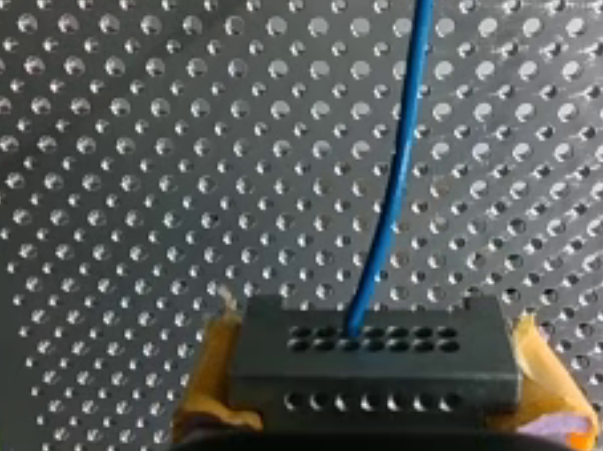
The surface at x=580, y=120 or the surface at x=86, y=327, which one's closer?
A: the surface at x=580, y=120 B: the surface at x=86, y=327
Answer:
A
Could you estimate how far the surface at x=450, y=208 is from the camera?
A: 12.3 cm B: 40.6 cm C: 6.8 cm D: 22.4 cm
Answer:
B
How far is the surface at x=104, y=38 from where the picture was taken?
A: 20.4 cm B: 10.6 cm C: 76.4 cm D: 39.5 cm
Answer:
D
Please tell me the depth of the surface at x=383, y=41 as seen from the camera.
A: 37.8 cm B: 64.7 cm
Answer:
A
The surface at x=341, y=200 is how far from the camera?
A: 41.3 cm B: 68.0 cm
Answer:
A
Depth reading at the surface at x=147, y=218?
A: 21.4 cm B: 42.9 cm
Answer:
B
